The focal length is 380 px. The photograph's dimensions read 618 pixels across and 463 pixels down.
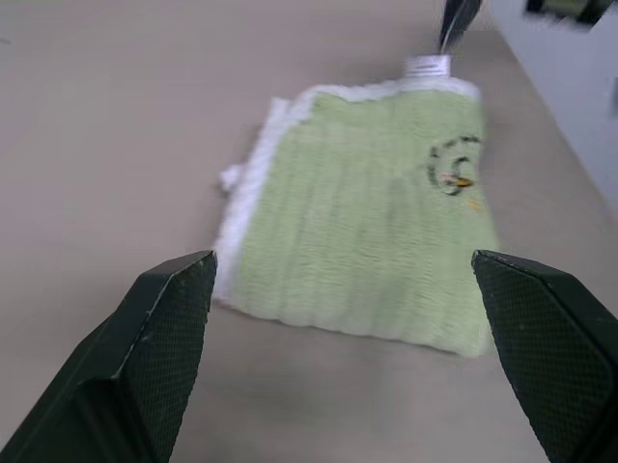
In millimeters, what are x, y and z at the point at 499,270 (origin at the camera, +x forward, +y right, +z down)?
(90, 45, 9)

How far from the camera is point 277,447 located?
0.369 ft

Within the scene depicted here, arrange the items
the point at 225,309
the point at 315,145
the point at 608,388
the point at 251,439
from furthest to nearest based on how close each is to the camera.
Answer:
the point at 315,145 → the point at 225,309 → the point at 251,439 → the point at 608,388

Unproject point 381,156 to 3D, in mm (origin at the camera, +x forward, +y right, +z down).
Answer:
(213, 41, -43)

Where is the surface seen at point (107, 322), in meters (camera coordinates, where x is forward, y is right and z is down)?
(0.064, -0.034, 0.015)

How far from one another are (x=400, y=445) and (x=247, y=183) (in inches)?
5.20

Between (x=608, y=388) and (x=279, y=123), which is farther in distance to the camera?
(x=279, y=123)

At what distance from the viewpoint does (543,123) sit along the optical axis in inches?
10.67

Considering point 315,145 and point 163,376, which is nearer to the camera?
point 163,376

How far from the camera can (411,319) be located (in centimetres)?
15.6

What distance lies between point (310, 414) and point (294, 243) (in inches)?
2.90

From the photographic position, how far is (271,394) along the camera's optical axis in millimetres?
128

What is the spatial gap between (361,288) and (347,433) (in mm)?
58

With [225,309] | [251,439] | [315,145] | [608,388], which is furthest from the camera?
[315,145]

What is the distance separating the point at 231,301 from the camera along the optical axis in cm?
15.6

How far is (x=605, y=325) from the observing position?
0.062 metres

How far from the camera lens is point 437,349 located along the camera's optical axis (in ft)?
0.493

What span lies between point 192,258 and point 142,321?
0.100ft

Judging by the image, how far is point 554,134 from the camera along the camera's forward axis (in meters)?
0.263

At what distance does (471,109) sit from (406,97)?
0.040 meters

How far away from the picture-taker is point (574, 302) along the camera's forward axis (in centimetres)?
6.8

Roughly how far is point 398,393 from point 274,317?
0.178ft
